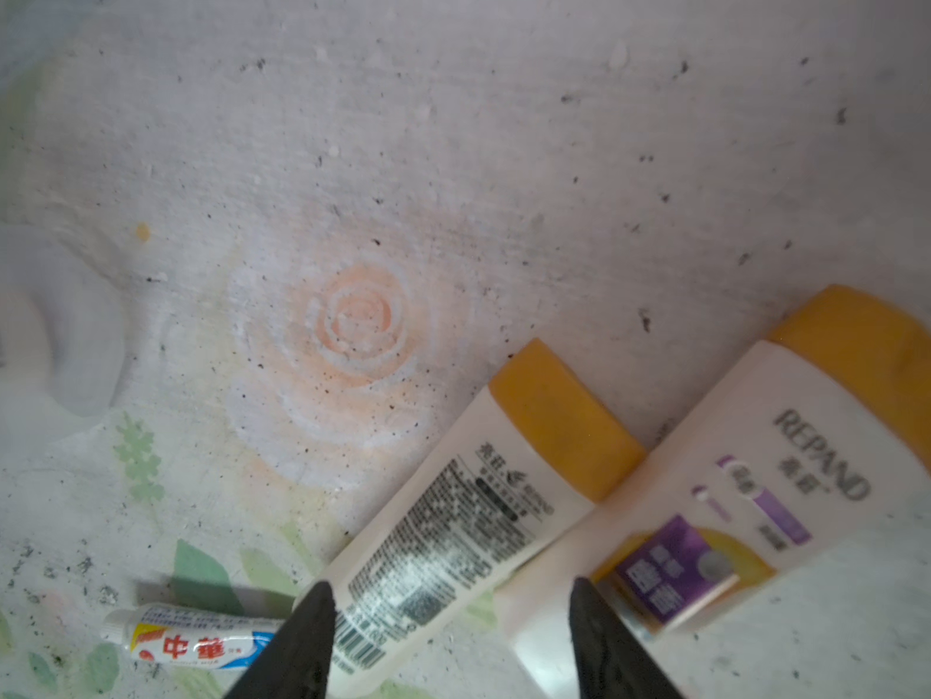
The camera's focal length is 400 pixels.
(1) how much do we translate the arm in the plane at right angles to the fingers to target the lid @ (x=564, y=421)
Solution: right 28 millimetres, then up 32 millimetres
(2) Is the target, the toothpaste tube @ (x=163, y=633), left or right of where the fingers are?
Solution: left
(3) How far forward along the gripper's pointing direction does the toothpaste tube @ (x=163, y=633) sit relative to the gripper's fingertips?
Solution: 31 millimetres
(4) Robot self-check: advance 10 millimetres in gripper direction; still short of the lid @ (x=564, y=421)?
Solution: yes
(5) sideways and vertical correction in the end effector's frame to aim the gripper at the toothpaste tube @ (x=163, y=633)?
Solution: left 112 millimetres, then down 65 millimetres
